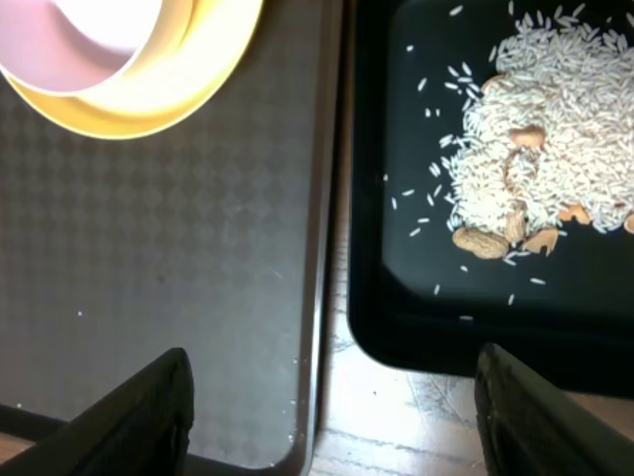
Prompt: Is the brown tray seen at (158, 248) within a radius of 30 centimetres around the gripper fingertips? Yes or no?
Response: yes

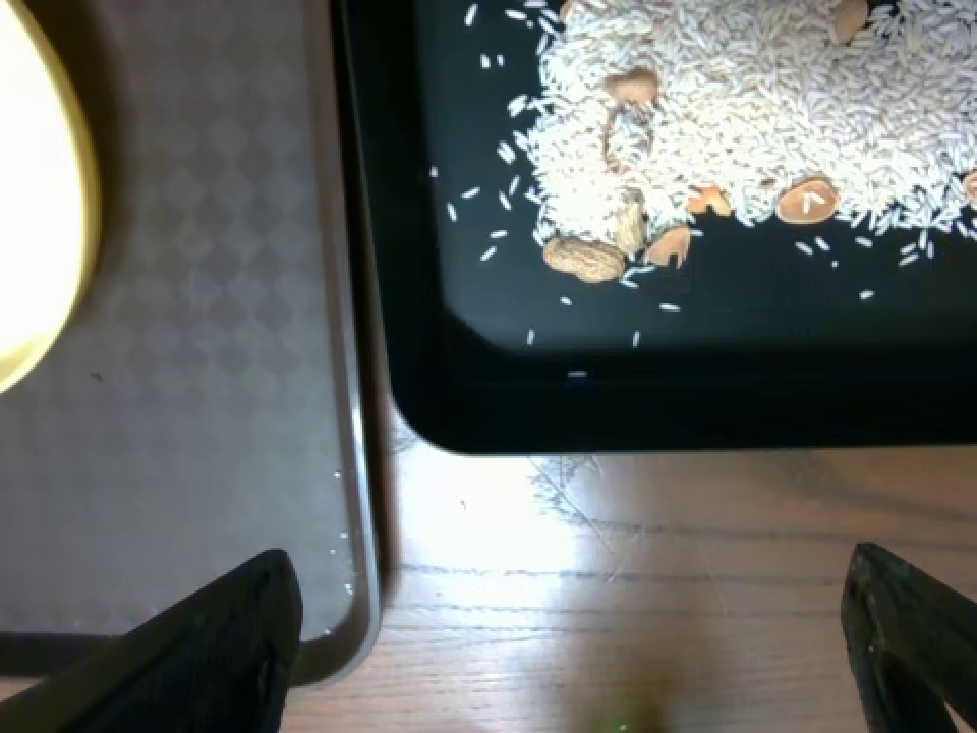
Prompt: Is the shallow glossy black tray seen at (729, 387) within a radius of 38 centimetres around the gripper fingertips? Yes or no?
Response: yes

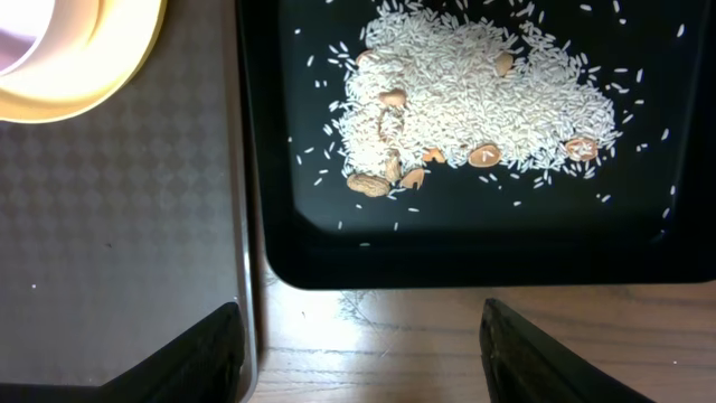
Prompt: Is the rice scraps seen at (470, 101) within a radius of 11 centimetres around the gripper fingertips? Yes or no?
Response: no

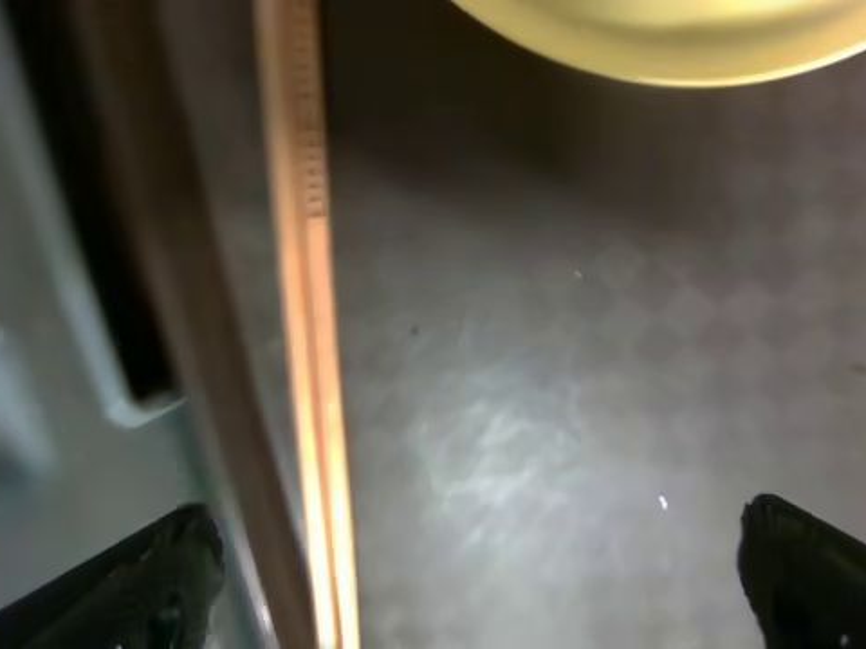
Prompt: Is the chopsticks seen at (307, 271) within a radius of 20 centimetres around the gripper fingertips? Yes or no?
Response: yes

